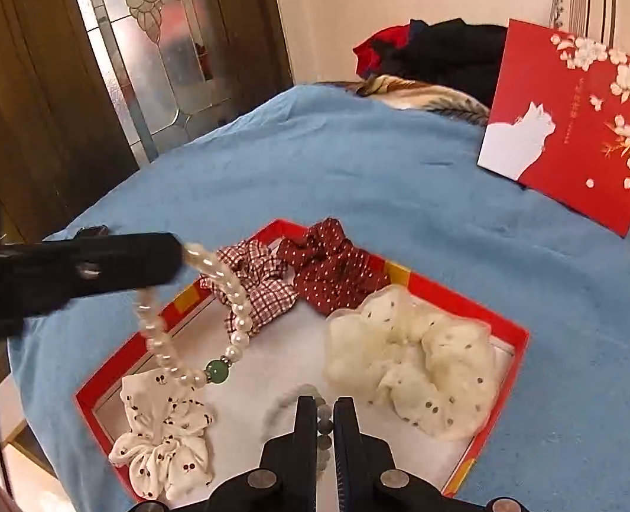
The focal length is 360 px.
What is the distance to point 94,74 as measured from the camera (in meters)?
0.732

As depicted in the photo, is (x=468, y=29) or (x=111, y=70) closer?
(x=468, y=29)

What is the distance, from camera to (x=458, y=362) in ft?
0.720

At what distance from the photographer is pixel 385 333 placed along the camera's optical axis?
245mm

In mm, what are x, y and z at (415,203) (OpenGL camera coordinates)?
(113, 63, -403)

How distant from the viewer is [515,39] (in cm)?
37.6

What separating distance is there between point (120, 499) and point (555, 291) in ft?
1.364

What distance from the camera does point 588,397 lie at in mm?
208

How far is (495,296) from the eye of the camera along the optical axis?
29.9 cm

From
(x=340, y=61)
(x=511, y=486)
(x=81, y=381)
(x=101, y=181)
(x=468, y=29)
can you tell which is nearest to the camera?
(x=511, y=486)

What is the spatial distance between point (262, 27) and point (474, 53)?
71.2 centimetres

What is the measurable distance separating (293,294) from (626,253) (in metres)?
0.392

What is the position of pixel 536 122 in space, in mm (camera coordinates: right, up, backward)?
(288, 188, -394)

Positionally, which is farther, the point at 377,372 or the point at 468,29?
the point at 468,29

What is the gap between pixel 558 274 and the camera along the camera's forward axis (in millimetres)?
299

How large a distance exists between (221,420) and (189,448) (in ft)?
0.131

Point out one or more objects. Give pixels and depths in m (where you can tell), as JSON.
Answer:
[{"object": "pearl bracelet", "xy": [184, 335]}, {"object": "red tray", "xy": [518, 341], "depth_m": 0.242}, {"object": "grey bead bracelet", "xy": [288, 401]}]

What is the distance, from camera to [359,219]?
0.400 meters
